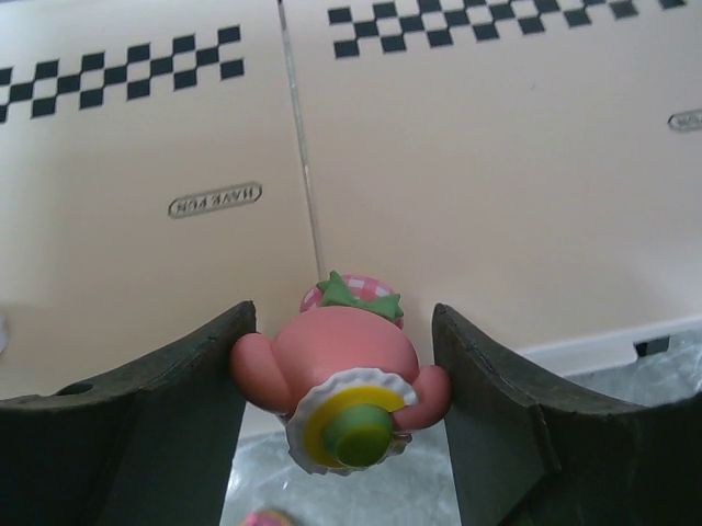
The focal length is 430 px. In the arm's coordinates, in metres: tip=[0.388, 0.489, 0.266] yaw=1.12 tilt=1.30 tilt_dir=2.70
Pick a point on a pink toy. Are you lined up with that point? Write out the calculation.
Pink toy: pixel (340, 356)
Spot straight below the gripper: (344, 313)
Offset right in the image ~ 0.003 m
Offset up in the image ~ -0.023 m
Image right, in the arm's axes = (cos(yaw), sin(yaw)) = (cos(1.12), sin(1.12)) = (0.436, 0.900)
Image up, in the arm's axes = (-sin(yaw), cos(yaw)) = (-0.900, 0.436)
Move = offset right * image right + offset up * image up = 0.003 * (0.436, 0.900) + (-0.023) * (-0.900, 0.436) = (0.022, -0.007) m
New position = tip + move = (0.388, 0.489) + (0.022, -0.007) = (0.410, 0.482) m
Length of the move = sqrt(0.022**2 + (-0.007)**2) = 0.023 m
Lined up (within 0.02 m)? 0.023 >= 0.02, so no
